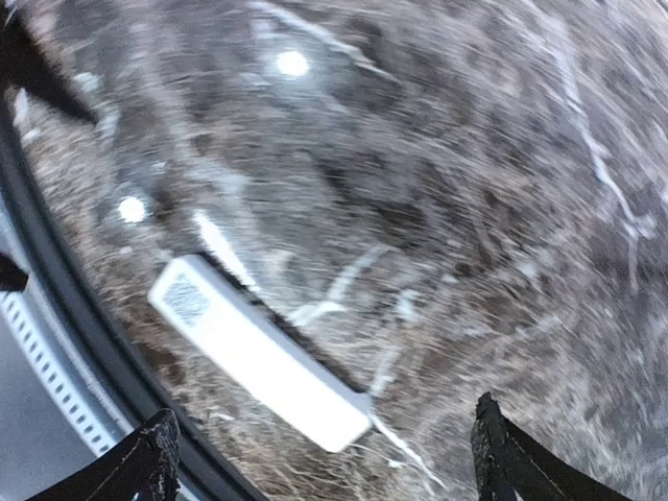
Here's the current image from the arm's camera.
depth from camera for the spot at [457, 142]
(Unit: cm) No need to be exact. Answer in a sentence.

The spot at [457, 142] appears at a camera distance of 19 cm.

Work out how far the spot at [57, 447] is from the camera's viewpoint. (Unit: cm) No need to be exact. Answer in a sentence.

The camera is separated from the spot at [57, 447] by 25 cm.

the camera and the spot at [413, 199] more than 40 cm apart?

Nope

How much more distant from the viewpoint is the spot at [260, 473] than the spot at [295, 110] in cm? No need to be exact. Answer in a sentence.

In this image, the spot at [260, 473] is behind the spot at [295, 110] by roughly 3 cm.

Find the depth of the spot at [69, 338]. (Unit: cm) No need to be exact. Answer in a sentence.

The range from the camera to the spot at [69, 338] is 23 cm.

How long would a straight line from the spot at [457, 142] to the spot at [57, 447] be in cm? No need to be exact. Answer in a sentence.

Between the spot at [457, 142] and the spot at [57, 447], the distance is 43 cm.

